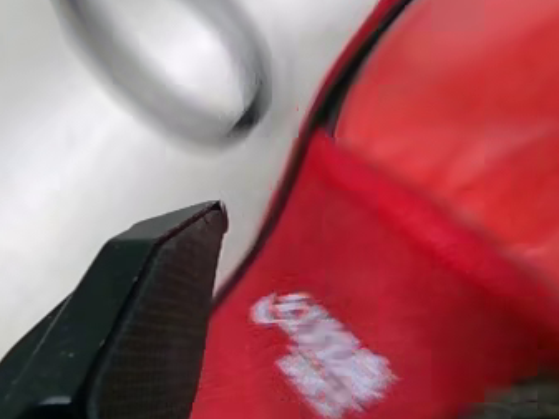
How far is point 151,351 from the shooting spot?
0.248 feet

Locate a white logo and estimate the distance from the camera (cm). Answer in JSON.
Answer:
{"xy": [320, 355], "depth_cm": 14.9}

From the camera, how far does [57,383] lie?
6.4 centimetres

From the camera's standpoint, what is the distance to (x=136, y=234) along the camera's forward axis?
0.086 meters

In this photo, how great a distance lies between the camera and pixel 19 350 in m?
0.070

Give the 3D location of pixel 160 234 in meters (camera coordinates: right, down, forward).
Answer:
(-0.015, 0.003, 0.084)

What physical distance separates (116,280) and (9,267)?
0.202 m

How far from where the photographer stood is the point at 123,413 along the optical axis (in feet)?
0.227

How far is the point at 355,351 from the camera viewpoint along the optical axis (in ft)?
0.480

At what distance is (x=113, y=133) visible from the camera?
262mm

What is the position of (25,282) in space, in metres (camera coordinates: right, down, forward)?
(-0.091, 0.026, 0.253)

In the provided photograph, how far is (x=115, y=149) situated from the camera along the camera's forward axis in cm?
25.8
